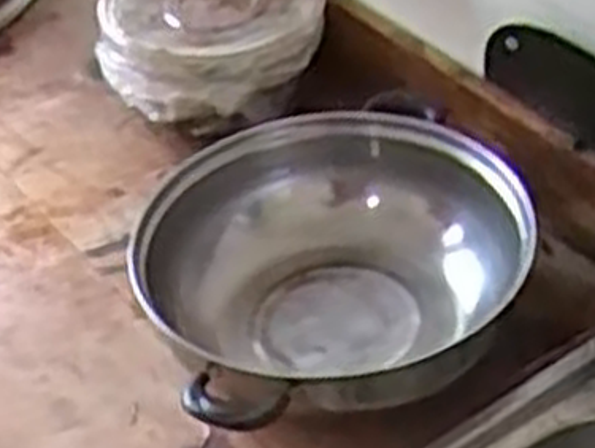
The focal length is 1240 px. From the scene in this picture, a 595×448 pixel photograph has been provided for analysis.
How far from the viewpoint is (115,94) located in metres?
1.092

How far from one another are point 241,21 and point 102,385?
1.140ft

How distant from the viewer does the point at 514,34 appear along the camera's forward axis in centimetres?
86.6

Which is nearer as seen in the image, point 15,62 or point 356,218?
point 356,218

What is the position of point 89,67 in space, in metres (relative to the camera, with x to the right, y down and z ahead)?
(-0.189, -0.141, 1.126)

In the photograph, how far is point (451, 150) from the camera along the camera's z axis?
0.836 m

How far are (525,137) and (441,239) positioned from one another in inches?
4.39

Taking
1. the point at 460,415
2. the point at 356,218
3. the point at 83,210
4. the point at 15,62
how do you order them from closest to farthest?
the point at 460,415
the point at 356,218
the point at 83,210
the point at 15,62

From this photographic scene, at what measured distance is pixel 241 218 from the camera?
2.880ft

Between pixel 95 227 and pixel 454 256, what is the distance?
0.957 ft

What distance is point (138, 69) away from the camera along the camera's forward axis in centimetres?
99.7

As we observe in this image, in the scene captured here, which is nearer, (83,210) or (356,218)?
(356,218)

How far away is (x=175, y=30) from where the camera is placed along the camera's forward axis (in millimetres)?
1033

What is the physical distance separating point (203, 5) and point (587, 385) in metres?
0.468

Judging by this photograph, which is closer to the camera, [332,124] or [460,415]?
[460,415]

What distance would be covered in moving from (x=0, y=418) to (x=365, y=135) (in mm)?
320

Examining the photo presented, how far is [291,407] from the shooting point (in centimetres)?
71.7

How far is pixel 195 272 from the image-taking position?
2.729 feet

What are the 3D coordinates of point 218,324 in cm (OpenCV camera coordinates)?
(-5.3, 6.7, 82.4)

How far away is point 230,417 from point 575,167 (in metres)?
0.319

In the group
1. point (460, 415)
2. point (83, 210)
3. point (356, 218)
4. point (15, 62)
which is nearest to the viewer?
point (460, 415)

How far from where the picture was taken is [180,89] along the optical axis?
0.989m

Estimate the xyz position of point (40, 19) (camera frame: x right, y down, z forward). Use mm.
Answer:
(-263, -208, 1271)
